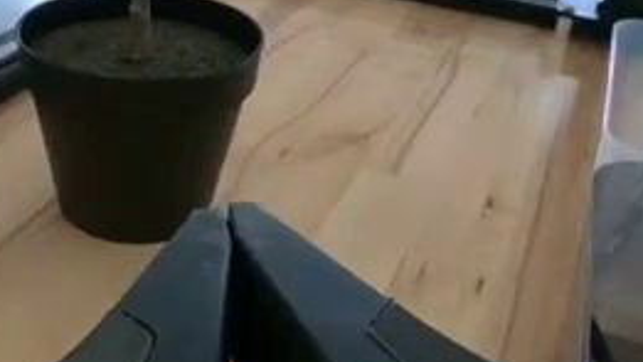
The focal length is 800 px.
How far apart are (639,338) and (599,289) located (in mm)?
28

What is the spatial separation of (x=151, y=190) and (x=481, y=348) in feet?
0.525

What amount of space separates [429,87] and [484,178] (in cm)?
12.5

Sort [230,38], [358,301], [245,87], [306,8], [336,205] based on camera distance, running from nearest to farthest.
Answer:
[358,301] → [245,87] → [230,38] → [336,205] → [306,8]

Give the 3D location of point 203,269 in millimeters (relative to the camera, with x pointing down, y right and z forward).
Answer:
(9, -12, 84)

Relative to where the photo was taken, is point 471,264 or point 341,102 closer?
point 471,264

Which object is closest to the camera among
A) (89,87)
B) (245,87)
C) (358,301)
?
(358,301)

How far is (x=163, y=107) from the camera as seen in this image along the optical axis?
34.0cm

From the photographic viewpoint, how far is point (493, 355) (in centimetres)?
37.1

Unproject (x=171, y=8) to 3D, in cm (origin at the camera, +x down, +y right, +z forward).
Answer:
(-9.4, -8.2, 42.6)

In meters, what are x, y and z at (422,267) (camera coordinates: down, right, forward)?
(0.041, 0.046, 0.417)

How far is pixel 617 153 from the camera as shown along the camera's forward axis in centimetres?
37.2

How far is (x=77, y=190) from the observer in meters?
0.379

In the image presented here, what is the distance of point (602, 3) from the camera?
73.3 centimetres

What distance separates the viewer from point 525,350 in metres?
0.377

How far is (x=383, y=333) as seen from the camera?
0.240 ft

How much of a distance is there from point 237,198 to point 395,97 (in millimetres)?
182

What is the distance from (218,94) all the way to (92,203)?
0.086 metres

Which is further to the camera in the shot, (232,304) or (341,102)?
(341,102)

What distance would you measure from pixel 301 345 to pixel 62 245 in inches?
13.22

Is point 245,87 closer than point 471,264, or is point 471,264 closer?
point 245,87

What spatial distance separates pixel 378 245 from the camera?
427mm

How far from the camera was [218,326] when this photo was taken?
7.2 centimetres
